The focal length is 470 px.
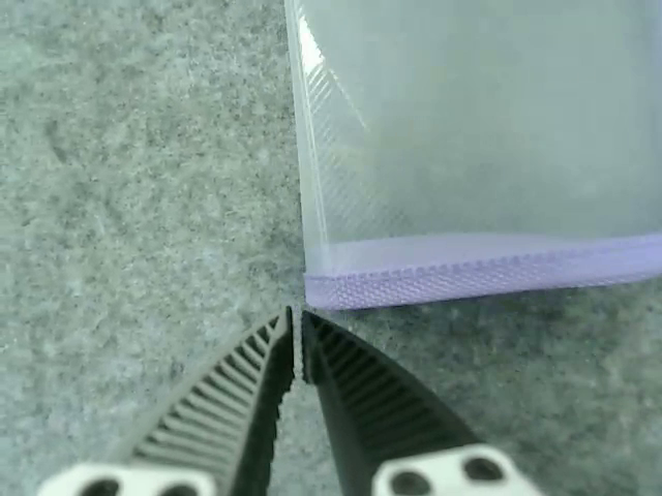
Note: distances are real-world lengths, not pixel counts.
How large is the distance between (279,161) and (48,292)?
89mm

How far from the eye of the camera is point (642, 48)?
15.5 cm

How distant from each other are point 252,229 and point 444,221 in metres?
0.064

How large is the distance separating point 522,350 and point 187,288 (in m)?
0.113

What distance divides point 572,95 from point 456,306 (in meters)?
0.079

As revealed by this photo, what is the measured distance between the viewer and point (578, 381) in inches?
6.09

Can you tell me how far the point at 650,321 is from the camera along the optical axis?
0.507 ft

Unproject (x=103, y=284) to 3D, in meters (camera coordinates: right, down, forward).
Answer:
(-0.075, 0.012, 0.156)

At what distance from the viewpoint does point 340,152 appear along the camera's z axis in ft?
0.510

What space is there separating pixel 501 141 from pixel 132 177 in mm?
123

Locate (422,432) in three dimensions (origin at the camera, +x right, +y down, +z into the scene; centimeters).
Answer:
(1.7, 3.3, 8.3)

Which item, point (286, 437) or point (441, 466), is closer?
point (441, 466)

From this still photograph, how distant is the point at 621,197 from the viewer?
0.155m

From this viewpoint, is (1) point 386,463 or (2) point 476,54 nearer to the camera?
(1) point 386,463

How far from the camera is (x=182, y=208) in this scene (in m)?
0.156

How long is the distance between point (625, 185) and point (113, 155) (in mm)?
170

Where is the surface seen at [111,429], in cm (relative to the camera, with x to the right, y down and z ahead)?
(-7.3, 6.0, 15.7)

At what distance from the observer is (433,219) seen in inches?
6.11

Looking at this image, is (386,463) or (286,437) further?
(286,437)

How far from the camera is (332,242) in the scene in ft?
0.510

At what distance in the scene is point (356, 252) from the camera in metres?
0.155
